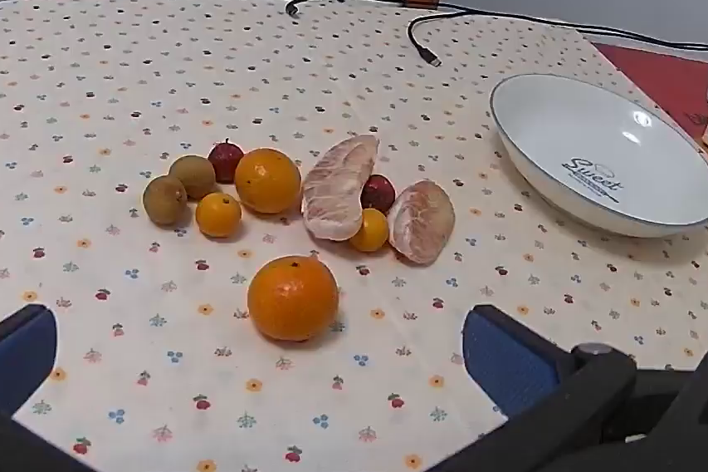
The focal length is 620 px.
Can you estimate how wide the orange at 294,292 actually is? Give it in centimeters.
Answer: 4.2 cm
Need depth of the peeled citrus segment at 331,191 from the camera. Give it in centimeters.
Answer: 35.6 cm
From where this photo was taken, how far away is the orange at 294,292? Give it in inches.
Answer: 10.9 in
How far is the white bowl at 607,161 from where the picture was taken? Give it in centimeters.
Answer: 46.1 cm
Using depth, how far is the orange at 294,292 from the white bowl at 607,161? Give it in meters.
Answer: 0.335 m
